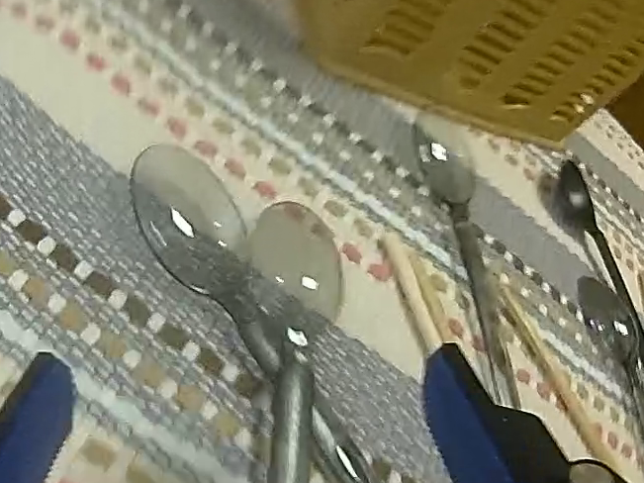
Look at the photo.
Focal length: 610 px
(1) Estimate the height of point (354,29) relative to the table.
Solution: about 22 mm
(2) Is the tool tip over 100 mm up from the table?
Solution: no
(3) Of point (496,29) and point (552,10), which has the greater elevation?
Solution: point (552,10)
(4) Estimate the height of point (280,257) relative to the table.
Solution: about 0 mm
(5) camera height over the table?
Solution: about 169 mm
